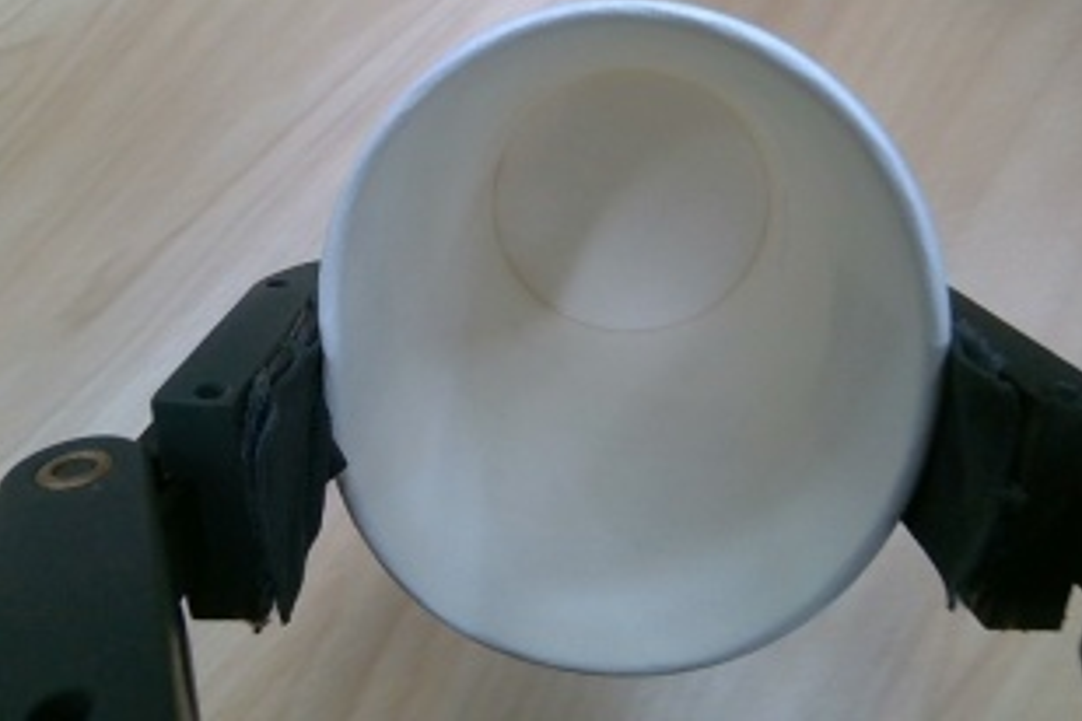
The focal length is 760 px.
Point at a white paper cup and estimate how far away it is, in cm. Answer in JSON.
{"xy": [635, 292], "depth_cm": 15.0}
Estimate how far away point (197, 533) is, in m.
0.071
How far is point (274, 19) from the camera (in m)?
0.203
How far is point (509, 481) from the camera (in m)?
0.103
